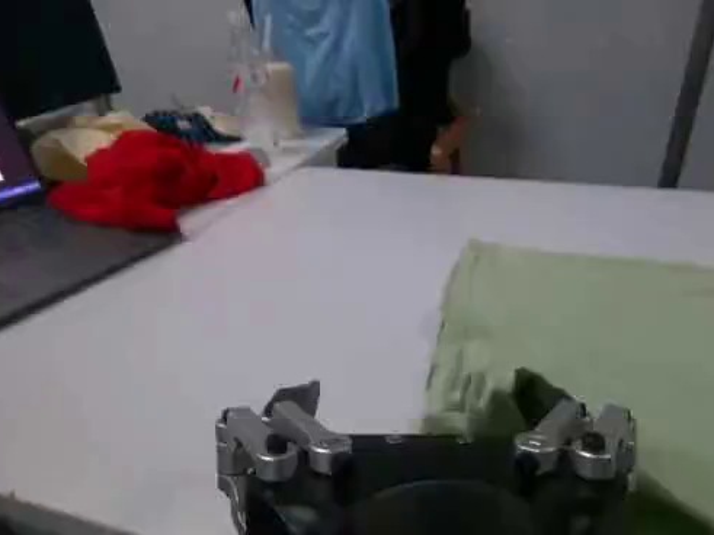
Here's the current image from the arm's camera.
Roughly how far is pixel x=410, y=242 from the shirt @ x=650, y=364 in the actual scene? No need to be exact.
~27 centimetres.
distance pixel x=339, y=346 and pixel x=655, y=393
No need to be exact.
~22 centimetres.
From the camera's point of view, is pixel x=339, y=346 or pixel x=41, y=486 farther away?
Pixel x=339, y=346.
Say the depth of pixel x=655, y=393. No need to be exact.
~29 centimetres.
Estimate the true distance between pixel x=41, y=486 and pixel x=460, y=426. No need to be exact.
~24 centimetres.
What's the distance between pixel x=141, y=400 and pixel x=447, y=345? No need to be exact.
~21 centimetres.
What depth does the camera see the shirt @ x=650, y=364 at? No need to be exact.
~32 centimetres.
Camera distance of pixel x=410, y=242? No need to be exact.
~52 centimetres.
